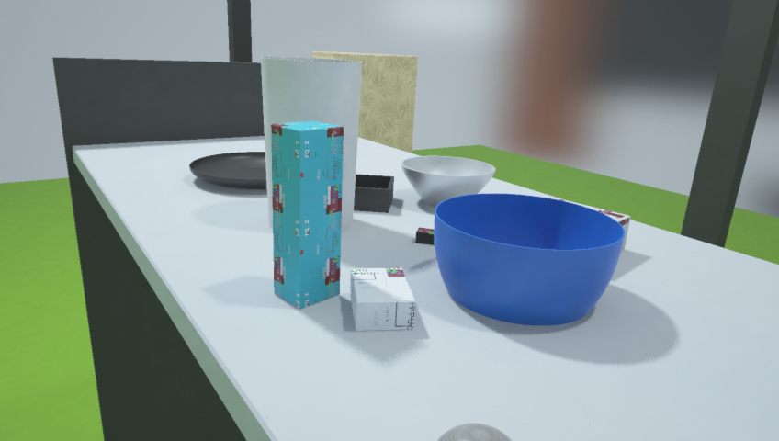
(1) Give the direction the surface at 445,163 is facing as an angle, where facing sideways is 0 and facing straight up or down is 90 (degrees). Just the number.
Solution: 26
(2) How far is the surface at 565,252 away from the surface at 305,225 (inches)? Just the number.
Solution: 7.2
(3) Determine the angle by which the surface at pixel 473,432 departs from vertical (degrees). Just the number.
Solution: 81
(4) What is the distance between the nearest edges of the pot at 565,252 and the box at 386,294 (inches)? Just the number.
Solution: 1.2
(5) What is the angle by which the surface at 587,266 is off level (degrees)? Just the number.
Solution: 87
